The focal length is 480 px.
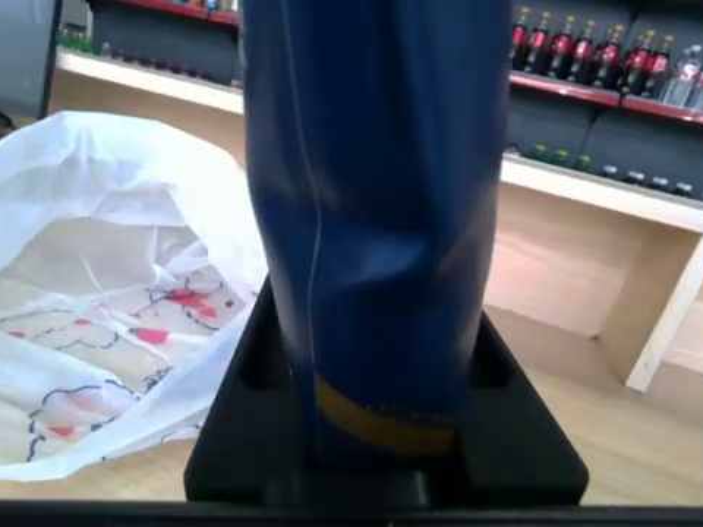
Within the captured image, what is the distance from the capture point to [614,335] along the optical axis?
1.769ft

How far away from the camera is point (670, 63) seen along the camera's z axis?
1790 mm

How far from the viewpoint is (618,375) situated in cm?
50.2

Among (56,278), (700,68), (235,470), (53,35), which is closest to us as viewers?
(235,470)

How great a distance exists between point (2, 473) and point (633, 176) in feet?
6.801

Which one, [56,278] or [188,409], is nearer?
[188,409]

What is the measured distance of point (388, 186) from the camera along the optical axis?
0.163 ft

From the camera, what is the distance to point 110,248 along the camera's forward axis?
0.456 meters

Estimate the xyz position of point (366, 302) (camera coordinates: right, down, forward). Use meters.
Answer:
(0.002, 0.004, 0.055)

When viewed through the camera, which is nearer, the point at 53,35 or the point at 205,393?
the point at 205,393

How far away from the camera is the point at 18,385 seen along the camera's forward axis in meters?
0.272

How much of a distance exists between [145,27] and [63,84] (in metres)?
1.655

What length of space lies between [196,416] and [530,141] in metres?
1.898

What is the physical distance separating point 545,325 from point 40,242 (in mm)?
545

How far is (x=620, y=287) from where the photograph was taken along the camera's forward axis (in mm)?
551

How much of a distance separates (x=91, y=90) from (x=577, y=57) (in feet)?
5.885

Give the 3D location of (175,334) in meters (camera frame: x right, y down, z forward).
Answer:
(-0.140, 0.056, 0.372)

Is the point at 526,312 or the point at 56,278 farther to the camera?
the point at 526,312

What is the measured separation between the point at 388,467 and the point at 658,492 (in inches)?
14.96

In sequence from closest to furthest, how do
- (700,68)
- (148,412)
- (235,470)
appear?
(235,470)
(148,412)
(700,68)

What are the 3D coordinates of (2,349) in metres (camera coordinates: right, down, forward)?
(-0.229, 0.056, 0.299)

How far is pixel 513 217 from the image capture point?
1.851ft

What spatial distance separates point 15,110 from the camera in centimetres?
53.3
